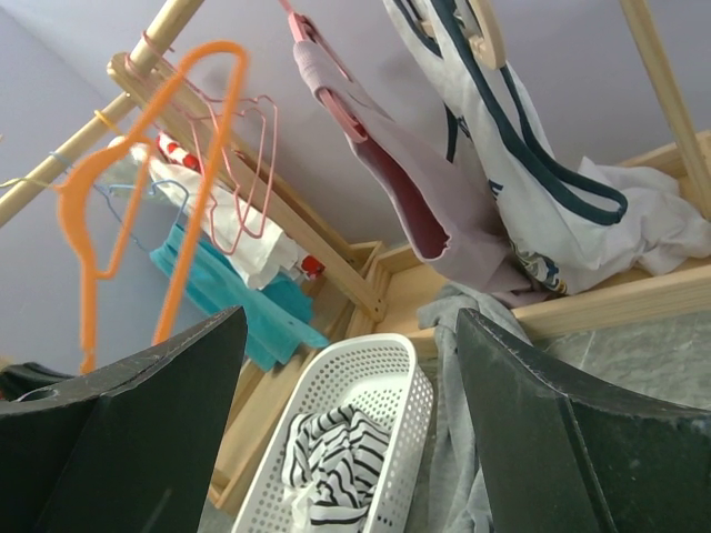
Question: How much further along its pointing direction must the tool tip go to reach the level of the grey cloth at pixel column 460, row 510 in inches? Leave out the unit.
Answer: 0.6

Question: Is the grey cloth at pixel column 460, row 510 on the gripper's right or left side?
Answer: right

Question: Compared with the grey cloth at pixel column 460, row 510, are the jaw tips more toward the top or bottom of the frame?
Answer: top

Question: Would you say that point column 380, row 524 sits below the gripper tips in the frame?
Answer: yes

